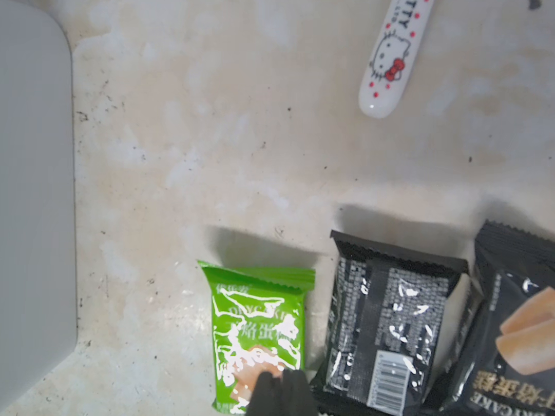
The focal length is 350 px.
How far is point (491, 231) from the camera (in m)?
0.130
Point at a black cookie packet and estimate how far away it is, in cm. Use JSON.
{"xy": [502, 402], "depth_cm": 13.3}
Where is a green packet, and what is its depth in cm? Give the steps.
Location: (259, 295)
Endpoints: (212, 337), (304, 343)
Size in pixels = sqrt((304 - 212)**2 + (343 - 337)**2) = 92 px
Physical size ~ 4.2 cm
Distance from the camera = focal length * physical size / size in pixels = 350 * 4.2 / 92 = 16.0 cm
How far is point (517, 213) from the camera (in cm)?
13.5
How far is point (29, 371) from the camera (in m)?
0.170
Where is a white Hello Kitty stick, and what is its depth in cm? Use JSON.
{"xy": [396, 47], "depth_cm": 12.3}
